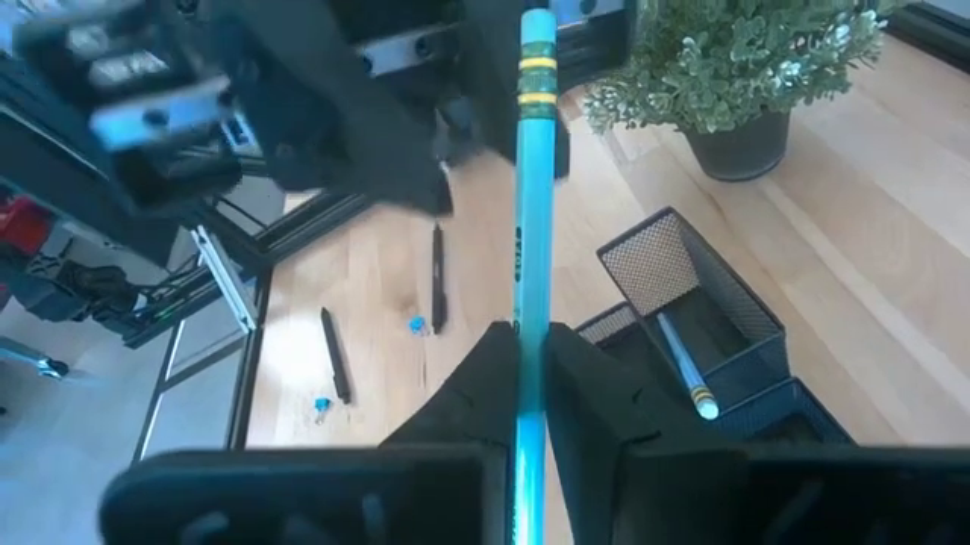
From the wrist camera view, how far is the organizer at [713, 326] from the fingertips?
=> About 26.9 centimetres.
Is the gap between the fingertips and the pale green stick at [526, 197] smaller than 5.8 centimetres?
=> Yes.
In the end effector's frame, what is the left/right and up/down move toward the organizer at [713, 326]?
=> 14.6 centimetres to the right and 9.6 centimetres down.
